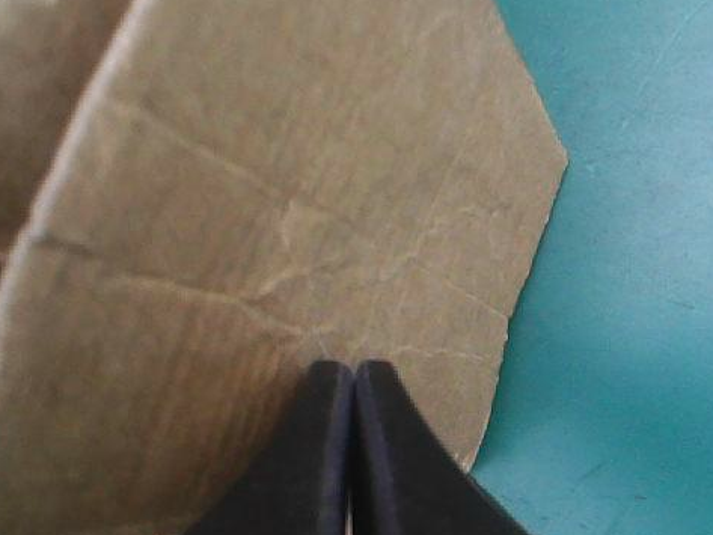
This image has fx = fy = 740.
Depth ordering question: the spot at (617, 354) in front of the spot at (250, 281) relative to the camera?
No
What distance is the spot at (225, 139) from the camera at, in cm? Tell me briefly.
I'd estimate 8.9 cm.
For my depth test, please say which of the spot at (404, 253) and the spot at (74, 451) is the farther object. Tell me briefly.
The spot at (404, 253), it's more distant.
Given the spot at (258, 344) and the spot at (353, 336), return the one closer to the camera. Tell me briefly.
Going with the spot at (258, 344).
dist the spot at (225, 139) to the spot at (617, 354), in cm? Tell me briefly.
About 16.7 cm apart.
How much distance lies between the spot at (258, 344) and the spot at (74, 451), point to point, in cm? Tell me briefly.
Just about 3.2 cm.
